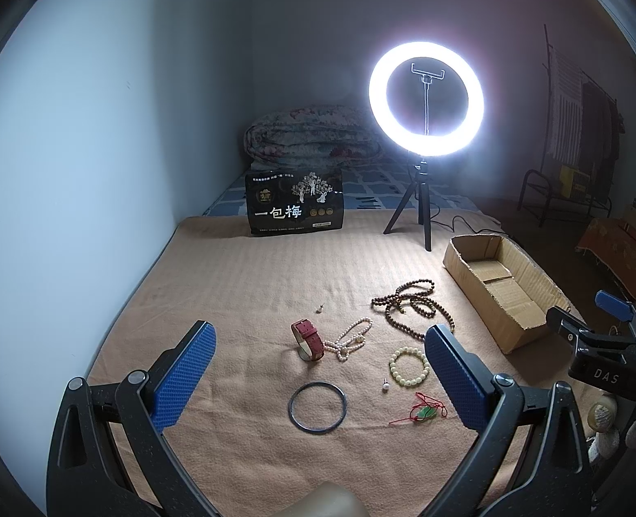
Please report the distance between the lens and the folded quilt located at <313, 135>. ~1130 mm
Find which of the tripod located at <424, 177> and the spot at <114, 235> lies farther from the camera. the tripod located at <424, 177>
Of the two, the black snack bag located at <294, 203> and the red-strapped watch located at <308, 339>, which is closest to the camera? the red-strapped watch
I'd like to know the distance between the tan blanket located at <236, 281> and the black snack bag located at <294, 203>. ~236 mm
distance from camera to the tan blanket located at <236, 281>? ~467 mm
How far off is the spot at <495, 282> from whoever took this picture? ~420 mm
